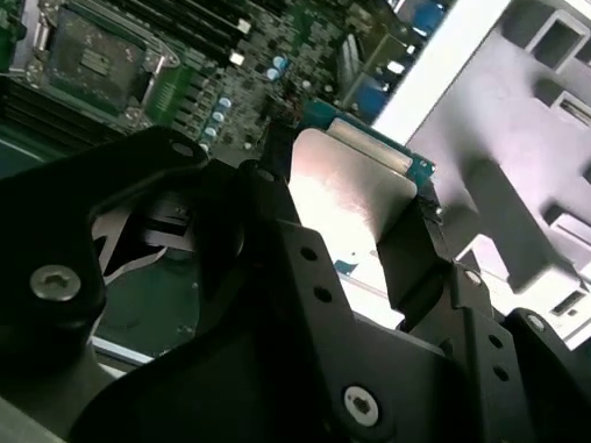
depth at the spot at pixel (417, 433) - 6.9 centimeters
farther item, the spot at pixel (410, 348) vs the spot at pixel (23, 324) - The spot at pixel (410, 348)
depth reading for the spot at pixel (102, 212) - 8.1 centimeters
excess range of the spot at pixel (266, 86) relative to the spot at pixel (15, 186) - 25.3 centimeters
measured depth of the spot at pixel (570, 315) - 46.9 centimeters
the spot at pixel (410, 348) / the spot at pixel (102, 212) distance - 6.0 centimeters
